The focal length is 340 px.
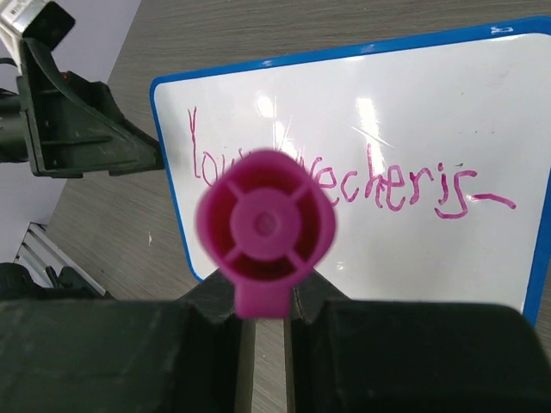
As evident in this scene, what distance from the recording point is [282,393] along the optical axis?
0.31 meters

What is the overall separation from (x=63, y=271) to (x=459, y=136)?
0.62 meters

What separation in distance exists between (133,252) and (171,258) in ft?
0.28

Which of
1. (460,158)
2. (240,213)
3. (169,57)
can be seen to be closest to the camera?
(240,213)

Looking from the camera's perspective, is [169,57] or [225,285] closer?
[225,285]

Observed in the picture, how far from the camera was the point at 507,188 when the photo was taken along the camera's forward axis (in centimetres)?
15.2

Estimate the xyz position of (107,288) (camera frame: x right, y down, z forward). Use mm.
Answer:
(-253, 123, 498)

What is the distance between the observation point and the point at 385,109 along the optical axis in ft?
0.56

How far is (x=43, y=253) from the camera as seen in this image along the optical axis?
2.073ft

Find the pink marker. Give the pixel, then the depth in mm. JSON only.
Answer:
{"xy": [264, 228], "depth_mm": 59}

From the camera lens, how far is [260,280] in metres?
0.06

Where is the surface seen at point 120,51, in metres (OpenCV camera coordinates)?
(-0.316, -0.312, 0.672)

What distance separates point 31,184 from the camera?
0.67m

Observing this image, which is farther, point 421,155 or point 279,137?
point 279,137

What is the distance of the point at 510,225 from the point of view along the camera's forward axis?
156mm

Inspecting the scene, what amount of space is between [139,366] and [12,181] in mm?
794

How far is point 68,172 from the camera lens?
0.26 meters
